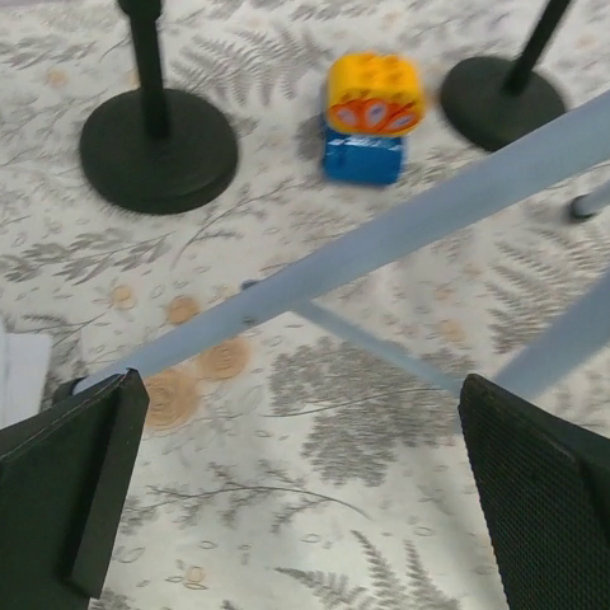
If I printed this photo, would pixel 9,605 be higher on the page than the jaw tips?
No.
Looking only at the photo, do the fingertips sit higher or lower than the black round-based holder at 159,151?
The fingertips are lower in the photo.
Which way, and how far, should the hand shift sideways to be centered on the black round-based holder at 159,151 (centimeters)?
That's 9.6 cm left.
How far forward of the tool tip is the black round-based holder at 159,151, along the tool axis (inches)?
It's 9.2 in.
